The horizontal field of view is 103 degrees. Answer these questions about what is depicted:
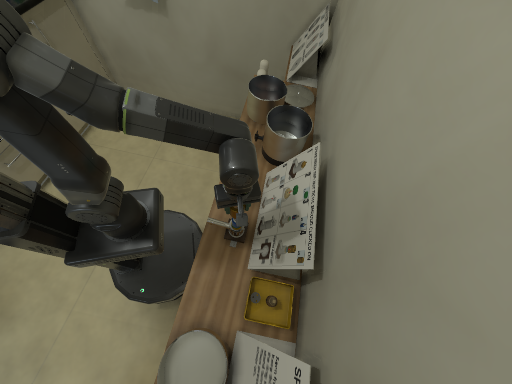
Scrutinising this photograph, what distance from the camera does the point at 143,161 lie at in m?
1.798

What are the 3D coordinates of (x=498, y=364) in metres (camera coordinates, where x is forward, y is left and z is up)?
(0.172, -0.205, -0.146)

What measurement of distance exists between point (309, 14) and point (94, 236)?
5.472 ft

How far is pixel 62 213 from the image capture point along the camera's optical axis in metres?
0.665

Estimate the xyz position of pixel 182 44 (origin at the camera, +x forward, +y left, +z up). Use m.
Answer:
(1.597, 0.577, 1.157)

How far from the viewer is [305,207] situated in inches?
24.46

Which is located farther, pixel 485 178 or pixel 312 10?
pixel 312 10

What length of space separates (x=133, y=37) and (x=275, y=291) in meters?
2.102

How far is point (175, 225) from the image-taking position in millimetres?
1318

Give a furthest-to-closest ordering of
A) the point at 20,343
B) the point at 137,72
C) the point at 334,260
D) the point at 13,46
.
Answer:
the point at 137,72 → the point at 20,343 → the point at 334,260 → the point at 13,46

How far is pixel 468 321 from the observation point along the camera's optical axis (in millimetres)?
200

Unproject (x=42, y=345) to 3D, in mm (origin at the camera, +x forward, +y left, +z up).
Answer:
(1180, 1237, -890)

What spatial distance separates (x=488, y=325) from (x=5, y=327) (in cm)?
208.3

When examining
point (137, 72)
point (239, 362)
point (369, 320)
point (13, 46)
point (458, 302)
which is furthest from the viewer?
point (137, 72)

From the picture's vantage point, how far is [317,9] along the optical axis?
1258mm

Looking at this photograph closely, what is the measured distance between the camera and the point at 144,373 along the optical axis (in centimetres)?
116.7

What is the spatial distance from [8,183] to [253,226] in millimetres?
699

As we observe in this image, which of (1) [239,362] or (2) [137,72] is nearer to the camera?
(1) [239,362]

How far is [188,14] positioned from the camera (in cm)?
141.3

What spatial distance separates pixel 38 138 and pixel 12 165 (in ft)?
5.309

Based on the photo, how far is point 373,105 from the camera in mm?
490

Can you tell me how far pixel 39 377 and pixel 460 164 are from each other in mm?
1982

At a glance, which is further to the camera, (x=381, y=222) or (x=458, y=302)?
(x=381, y=222)
